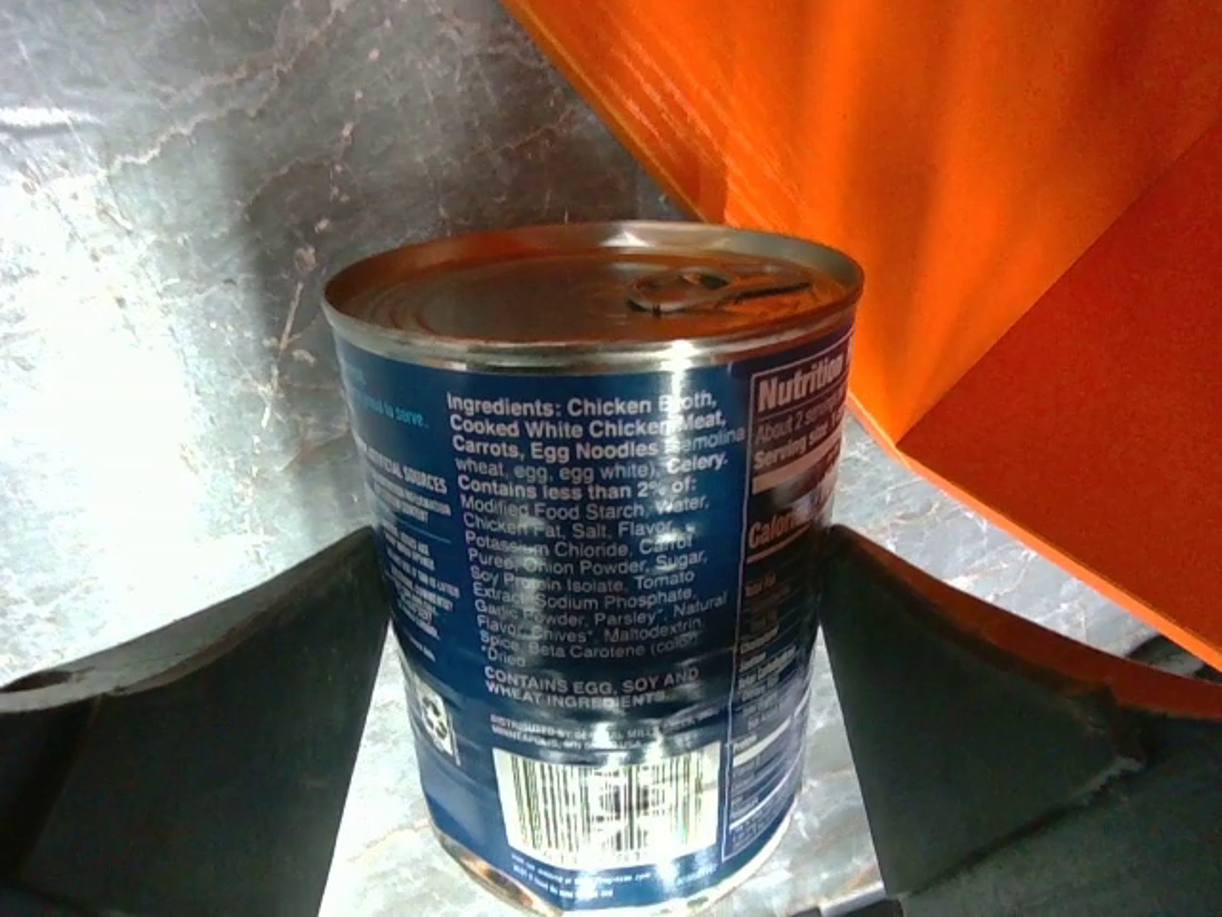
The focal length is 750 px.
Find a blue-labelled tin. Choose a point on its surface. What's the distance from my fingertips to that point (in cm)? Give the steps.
Where the fingertips would meet: at (601, 545), depth ~ 14.9 cm
Blue-labelled tin: at (600, 409), depth ~ 9.0 cm
Forward = object depth - fingertip depth = 9.0 - 14.9 = -5.9 cm
Right of the fingertips ~ 0.1 cm
Down from the fingertips ~ -2.3 cm
Straight-line distance = sqrt(forward**2 + right**2 + down**2) = sqrt((-5.9)**2 + 0.1**2 + (-2.3)**2) = 6.3 cm
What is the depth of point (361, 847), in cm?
21.7
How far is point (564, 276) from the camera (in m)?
0.13
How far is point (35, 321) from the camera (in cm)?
13.6
